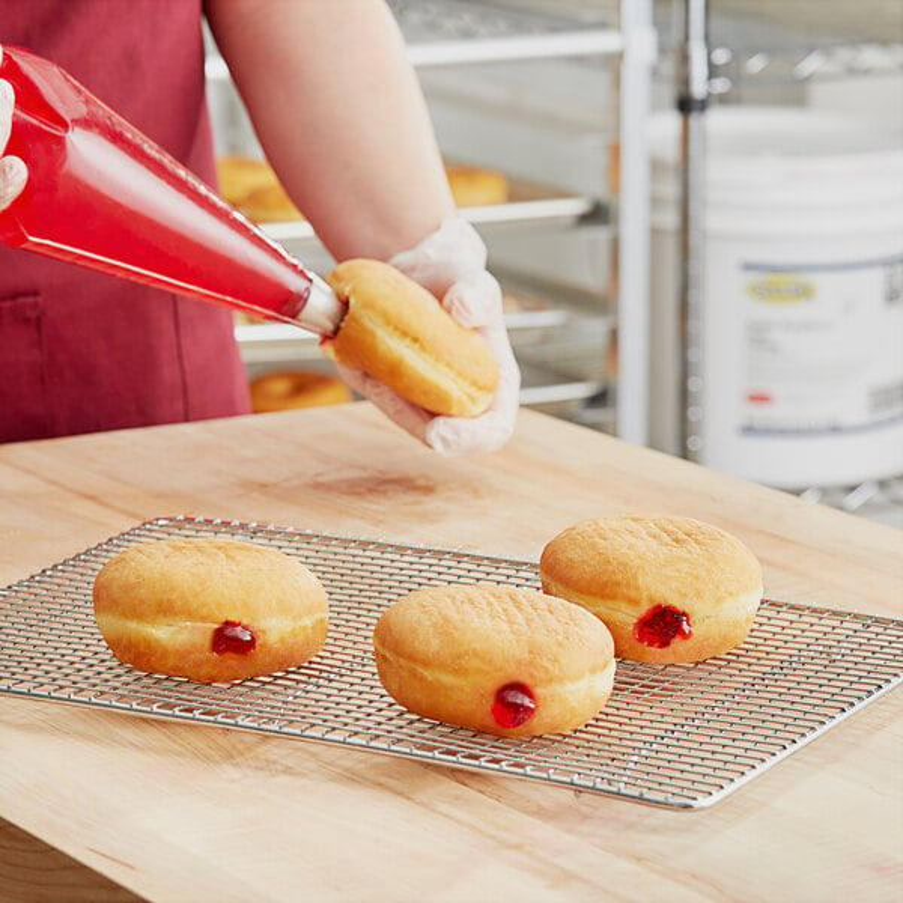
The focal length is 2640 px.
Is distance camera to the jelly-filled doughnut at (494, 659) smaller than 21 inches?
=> nope
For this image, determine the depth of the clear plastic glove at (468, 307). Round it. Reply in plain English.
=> The camera is separated from the clear plastic glove at (468, 307) by 51 inches.
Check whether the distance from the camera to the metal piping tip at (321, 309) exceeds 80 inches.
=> nope
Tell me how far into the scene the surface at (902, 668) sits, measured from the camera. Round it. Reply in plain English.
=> Along the camera's viewing axis, the surface at (902, 668) is 40 inches out.
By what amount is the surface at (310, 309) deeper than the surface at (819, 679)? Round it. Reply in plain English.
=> The depth offset of the surface at (310, 309) relative to the surface at (819, 679) is 9 inches.
